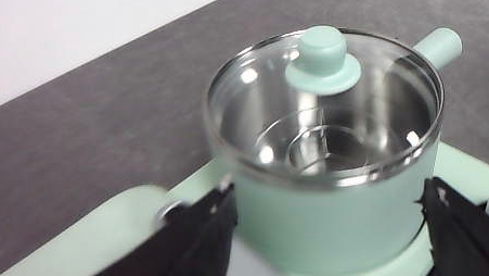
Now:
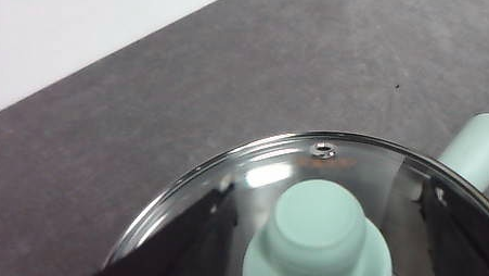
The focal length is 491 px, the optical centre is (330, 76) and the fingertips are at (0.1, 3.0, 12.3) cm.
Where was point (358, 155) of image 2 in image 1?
[352, 43]
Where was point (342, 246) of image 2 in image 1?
[333, 47]
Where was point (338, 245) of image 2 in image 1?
[332, 46]
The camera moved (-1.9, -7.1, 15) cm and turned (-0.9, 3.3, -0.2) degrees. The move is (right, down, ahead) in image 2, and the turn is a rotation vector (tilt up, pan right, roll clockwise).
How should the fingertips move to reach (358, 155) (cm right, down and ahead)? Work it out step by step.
Match in image 1: (352, 43)
Lens distortion: small
Corrected for the turn = (352, 43) rotated by (0.9, -3.3, 0.2) degrees = (324, 35)
Shift in y = 35 − 155 = -120 px
Pixels from centre = 35 − 76 = -41 px
Depth = (focal length × move down − pixels from centre × move ahead) / shift = (491 × (-7.1) − (-41) × 15) / (-120) = (-3486.1 − (-615)) / (-120) = -2871.1 / (-120) = 23.9 cm
Right of the camera = (x − centre x) × depth / focal length = (358 − 330) × 23.9 / 491 = 1.4 cm
Down from the camera = (y − centre y) × depth / focal length = (155 − 76) × 23.9 / 491 = 3.8 cm
From the fingertips = (right, down, depth) − fingertips = (1.4, 3.8, 23.9) − (0.1, 3.0, 12.3) = (1.3, 0.8, 11.6) cm
Is that point where the fingertips would close? no
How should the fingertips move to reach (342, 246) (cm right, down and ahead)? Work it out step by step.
Match in image 1: (333, 47)
Lens distortion: small
Corrected for the turn = (333, 47) rotated by (0.9, -3.3, 0.2) degrees = (305, 39)
Shift in y = 39 − 246 = -207 px
Pixels from centre = 39 − 76 = -37 px
Depth = (focal length × move down − pixels from centre × move ahead) / shift = (491 × (-7.1) − (-37) × 15) / (-207) = (-3486.1 − (-555)) / (-207) = -2931.1 / (-207) = 14.2 cm
Right of the camera = (x − centre x) × depth / focal length = (342 − 330) × 14.2 / 491 = 0.3 cm
Down from the camera = (y − centre y) × depth / focal length = (246 − 76) × 14.2 / 491 = 4.9 cm
From the fingertips = (right, down, depth) − fingertips = (0.3, 4.9, 14.2) − (0.1, 3.0, 12.3) = (0.2, 1.9, 1.9) cm
Is that point where the fingertips would close? no
